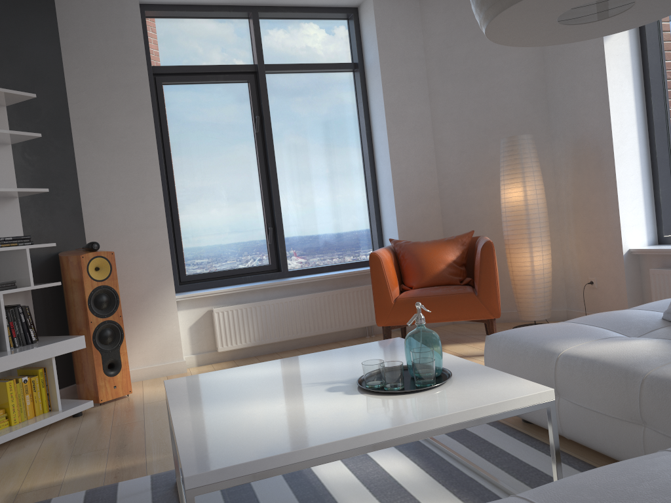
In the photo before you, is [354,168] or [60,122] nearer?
[60,122]

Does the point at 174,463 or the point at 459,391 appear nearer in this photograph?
the point at 459,391

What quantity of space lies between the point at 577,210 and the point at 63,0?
423cm

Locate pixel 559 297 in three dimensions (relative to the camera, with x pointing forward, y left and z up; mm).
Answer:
(4905, -1895, -390)

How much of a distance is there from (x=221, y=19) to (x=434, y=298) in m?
3.09

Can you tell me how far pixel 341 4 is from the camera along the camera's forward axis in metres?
5.26

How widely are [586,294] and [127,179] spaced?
371 centimetres

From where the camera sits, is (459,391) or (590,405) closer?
(459,391)

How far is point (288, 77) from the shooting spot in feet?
17.4

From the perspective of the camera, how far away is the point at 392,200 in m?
5.17

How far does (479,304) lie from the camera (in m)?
3.98

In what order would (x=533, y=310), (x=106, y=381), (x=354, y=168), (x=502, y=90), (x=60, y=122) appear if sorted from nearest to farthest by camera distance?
(x=106, y=381) < (x=60, y=122) < (x=533, y=310) < (x=502, y=90) < (x=354, y=168)

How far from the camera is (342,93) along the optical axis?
547 cm

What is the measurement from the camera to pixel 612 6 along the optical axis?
168 cm

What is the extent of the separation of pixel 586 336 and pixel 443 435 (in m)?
0.76

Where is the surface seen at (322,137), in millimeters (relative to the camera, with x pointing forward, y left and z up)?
(5407, 125, 1064)

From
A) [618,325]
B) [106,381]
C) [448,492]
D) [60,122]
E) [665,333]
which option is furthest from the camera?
[60,122]

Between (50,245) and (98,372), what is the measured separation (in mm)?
878

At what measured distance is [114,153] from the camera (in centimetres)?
439

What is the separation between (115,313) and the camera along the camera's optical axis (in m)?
3.93

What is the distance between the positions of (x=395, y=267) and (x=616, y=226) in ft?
5.43

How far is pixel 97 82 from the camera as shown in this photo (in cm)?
435

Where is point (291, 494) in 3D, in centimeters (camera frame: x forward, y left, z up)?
(220, 17, -92)
